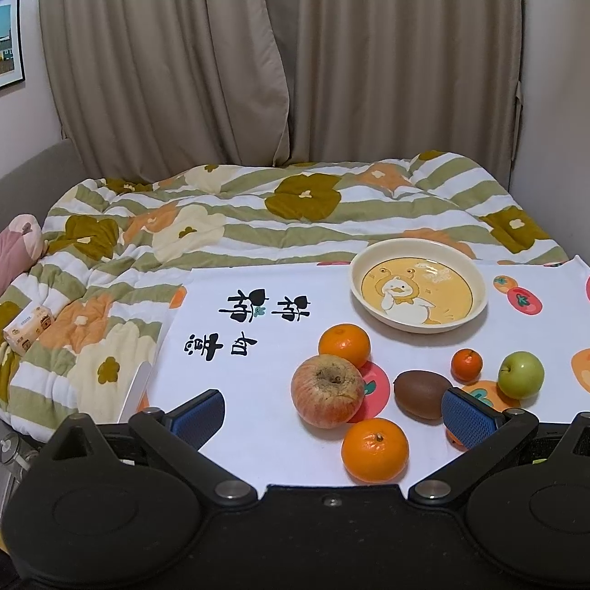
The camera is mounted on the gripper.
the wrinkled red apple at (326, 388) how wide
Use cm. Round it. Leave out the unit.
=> 7
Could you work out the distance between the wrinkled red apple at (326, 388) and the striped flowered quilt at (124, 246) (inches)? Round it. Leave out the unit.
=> 39
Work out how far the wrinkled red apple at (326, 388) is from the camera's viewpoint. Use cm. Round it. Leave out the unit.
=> 30
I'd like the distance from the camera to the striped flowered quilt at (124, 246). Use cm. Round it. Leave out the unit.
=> 96
